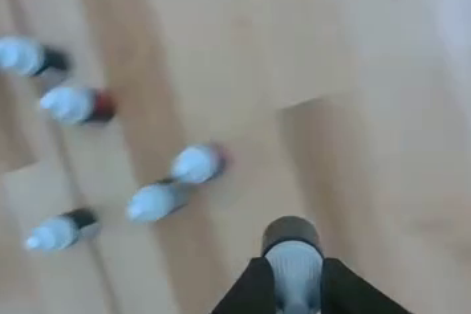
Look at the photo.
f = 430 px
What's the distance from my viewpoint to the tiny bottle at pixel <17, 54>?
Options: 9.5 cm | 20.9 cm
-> 20.9 cm
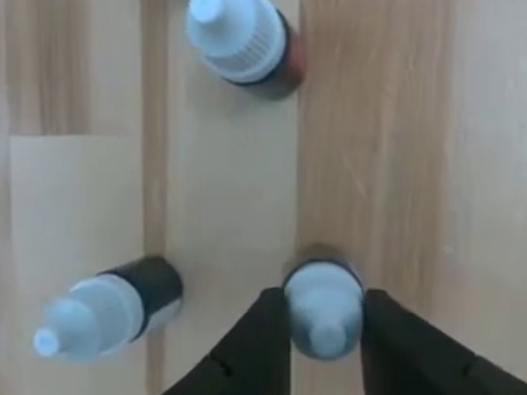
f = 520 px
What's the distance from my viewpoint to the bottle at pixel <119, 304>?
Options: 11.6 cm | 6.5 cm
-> 11.6 cm
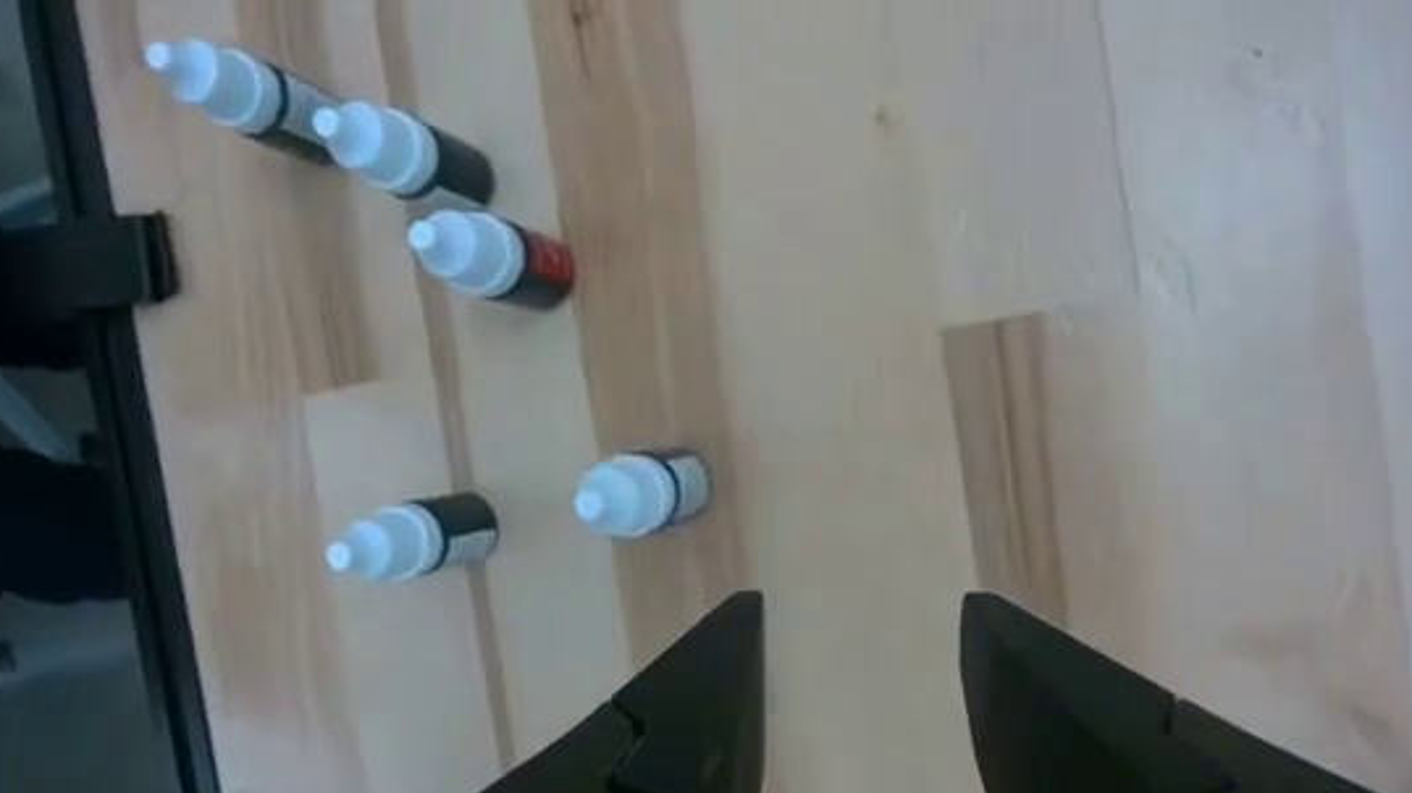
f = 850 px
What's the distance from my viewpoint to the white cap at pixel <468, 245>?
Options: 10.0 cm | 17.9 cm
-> 17.9 cm
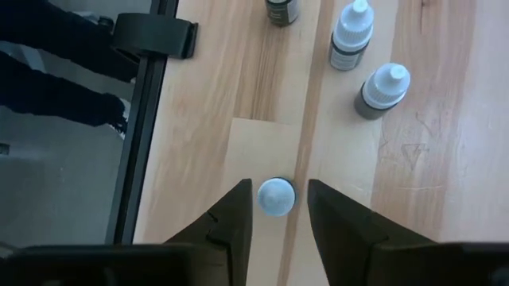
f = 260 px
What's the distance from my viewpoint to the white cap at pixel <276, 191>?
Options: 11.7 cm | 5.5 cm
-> 11.7 cm
